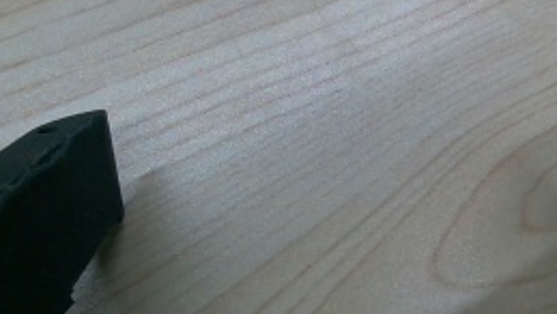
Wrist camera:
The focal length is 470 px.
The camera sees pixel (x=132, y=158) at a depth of 11.8 cm.
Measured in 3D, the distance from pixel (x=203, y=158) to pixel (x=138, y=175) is 1.6 cm.
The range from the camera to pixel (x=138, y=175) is 11.6 cm.
